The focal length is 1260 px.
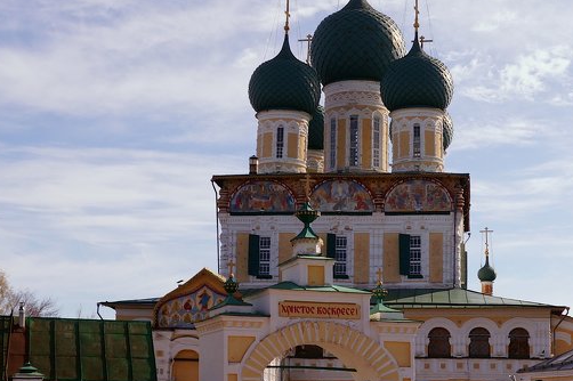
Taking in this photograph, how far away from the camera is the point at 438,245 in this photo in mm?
54344

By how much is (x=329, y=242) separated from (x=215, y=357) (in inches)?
1028

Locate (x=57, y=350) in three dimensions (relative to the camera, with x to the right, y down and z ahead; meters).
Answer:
(-6.08, 4.26, 33.42)

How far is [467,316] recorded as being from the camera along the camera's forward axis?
5134 centimetres

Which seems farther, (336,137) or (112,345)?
(336,137)

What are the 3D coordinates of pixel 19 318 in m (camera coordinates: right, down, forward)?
(-7.25, 3.49, 34.26)

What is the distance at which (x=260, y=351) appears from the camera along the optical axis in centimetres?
2788

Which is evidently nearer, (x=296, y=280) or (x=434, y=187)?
(x=296, y=280)

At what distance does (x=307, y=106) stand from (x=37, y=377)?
3105cm

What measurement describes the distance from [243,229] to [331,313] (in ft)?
87.5

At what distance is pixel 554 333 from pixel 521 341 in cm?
153

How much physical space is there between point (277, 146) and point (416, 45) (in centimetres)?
806

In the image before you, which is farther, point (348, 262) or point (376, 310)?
point (348, 262)

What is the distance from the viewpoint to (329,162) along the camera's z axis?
5759 cm

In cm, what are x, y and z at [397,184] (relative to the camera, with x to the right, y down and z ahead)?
(481, -27, 5471)

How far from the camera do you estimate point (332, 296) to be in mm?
28404

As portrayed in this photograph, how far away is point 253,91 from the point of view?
187 ft

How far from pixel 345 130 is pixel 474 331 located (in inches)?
458

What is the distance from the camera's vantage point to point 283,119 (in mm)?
56469

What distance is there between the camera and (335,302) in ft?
93.3

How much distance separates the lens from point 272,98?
5638 cm
